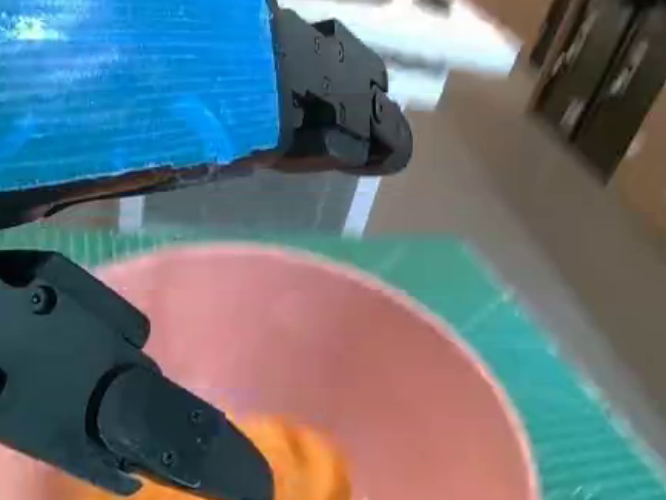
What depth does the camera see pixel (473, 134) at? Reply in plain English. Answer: Close to 2.75 m.
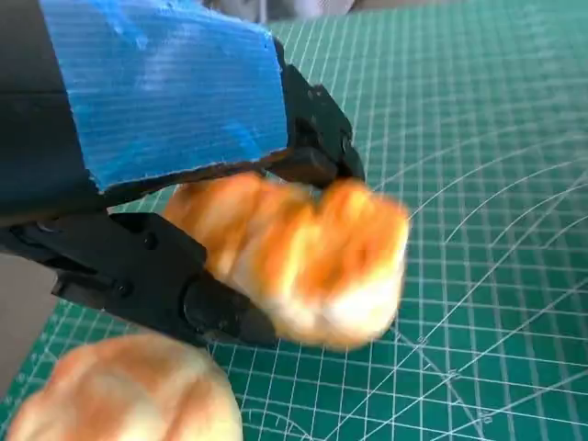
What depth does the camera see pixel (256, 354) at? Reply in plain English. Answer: Close to 0.16 m.
